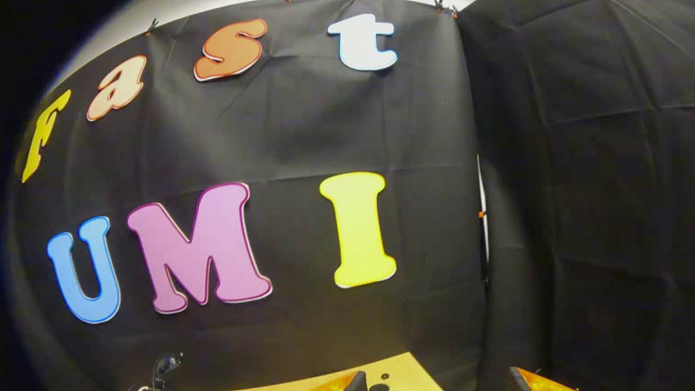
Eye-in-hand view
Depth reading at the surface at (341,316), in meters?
0.732 m from the camera.
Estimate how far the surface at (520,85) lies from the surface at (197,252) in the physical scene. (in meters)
Roughly 1.019 m in a straight line.
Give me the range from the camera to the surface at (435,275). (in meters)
About 0.803 m from the camera.
